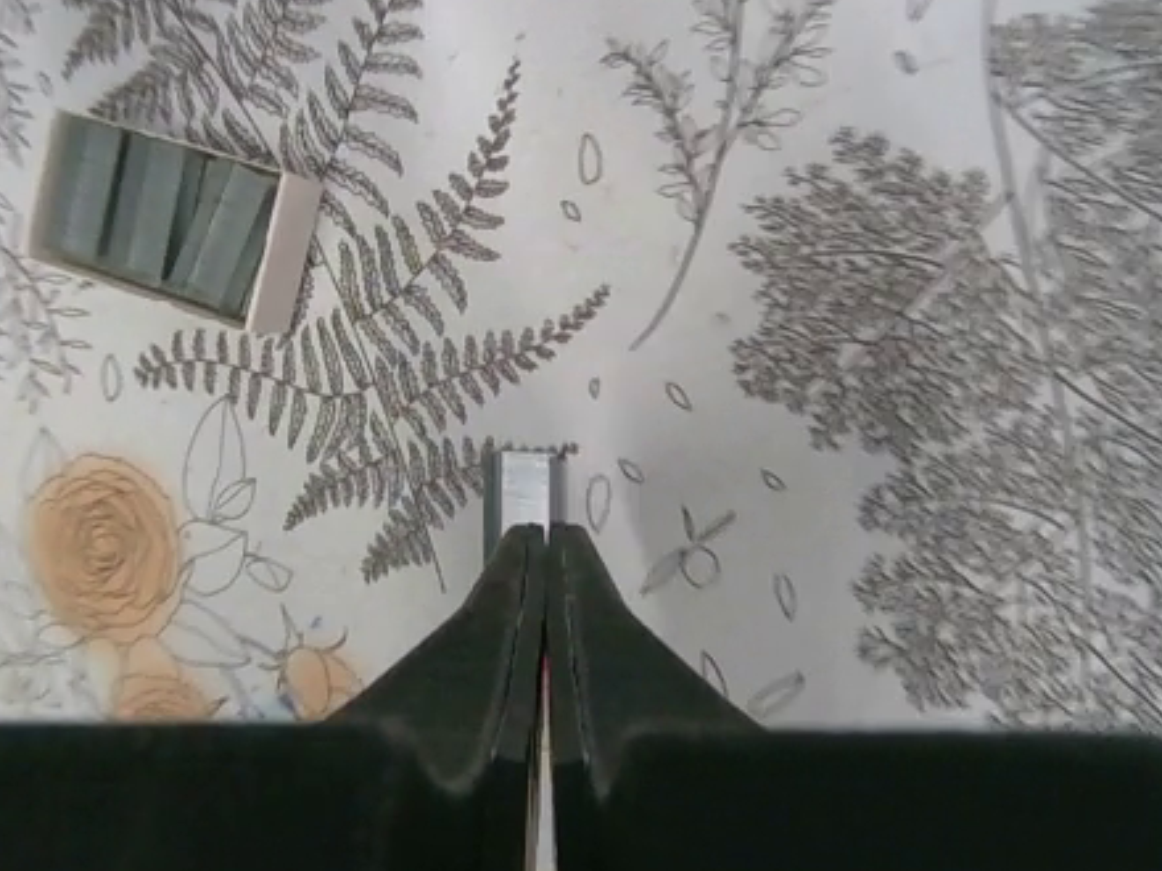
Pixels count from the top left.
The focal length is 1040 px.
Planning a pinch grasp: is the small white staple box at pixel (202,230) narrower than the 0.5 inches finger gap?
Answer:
no
